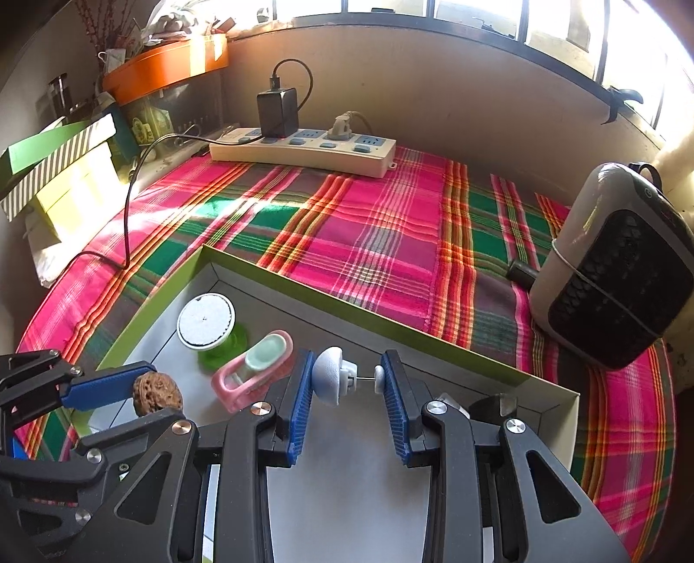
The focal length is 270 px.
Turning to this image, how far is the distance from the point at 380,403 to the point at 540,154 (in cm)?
41.5

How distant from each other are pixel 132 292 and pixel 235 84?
46.2cm

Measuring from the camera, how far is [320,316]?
5.80 inches

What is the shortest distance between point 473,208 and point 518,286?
108mm

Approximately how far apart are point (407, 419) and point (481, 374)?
0.067 meters

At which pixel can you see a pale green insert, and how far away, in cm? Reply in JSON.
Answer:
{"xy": [256, 364], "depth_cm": 11.9}

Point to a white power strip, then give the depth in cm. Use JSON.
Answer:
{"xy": [304, 147], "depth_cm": 27.9}

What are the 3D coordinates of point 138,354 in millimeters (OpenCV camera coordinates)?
(-126, 39, 124)

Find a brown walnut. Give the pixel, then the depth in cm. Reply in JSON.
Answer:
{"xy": [157, 395], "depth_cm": 9.4}

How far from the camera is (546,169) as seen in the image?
295 mm

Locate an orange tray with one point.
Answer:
[165, 69]

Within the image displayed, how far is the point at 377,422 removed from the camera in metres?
0.124

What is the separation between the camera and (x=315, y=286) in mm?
179

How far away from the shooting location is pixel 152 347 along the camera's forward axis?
135 millimetres

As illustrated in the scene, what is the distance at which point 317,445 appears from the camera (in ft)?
0.382

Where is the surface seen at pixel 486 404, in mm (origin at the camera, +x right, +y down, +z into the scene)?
(67, 54, 106)

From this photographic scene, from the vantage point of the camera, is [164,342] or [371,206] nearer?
[164,342]

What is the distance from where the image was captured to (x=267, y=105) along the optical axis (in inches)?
10.35

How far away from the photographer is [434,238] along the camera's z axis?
0.712ft

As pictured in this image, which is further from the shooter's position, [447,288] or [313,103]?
[313,103]

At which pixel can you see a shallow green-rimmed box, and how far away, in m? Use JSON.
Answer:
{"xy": [454, 351], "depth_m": 0.116}

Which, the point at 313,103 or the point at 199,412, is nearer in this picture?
the point at 199,412
